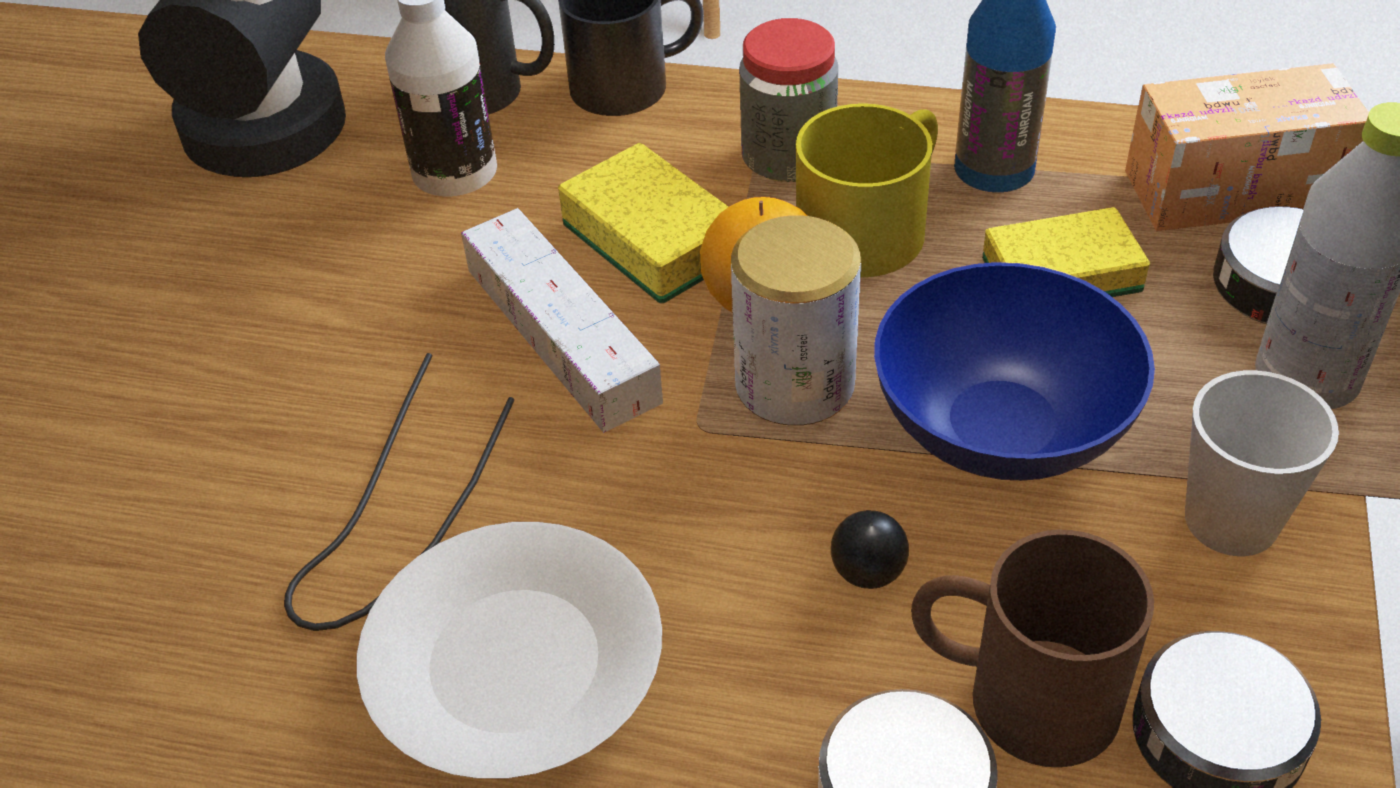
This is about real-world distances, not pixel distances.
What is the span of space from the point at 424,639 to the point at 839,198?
0.380m

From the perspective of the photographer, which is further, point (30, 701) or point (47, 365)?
point (47, 365)

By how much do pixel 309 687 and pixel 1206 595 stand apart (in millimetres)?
486

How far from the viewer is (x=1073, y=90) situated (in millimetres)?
2393

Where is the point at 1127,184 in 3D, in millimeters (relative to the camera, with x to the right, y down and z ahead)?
(300, -147, 1067)

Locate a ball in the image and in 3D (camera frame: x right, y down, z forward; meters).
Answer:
(869,549), at (0.090, 0.083, 0.810)

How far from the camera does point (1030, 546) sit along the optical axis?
0.742 metres

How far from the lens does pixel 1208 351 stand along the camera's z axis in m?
0.952

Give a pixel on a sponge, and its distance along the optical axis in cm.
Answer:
(1075, 249), 98.3 cm

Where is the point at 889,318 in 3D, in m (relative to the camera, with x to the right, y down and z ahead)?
(0.112, -0.045, 0.902)

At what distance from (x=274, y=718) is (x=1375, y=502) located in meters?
1.438

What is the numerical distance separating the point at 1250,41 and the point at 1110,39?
222 mm

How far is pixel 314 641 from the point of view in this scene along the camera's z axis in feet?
2.724

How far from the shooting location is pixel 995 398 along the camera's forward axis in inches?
36.47

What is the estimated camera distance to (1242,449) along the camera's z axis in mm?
856

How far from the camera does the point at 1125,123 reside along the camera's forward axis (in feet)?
3.664

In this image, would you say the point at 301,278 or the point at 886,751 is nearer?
the point at 886,751

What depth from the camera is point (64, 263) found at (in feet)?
3.472

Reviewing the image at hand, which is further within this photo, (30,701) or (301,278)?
(301,278)
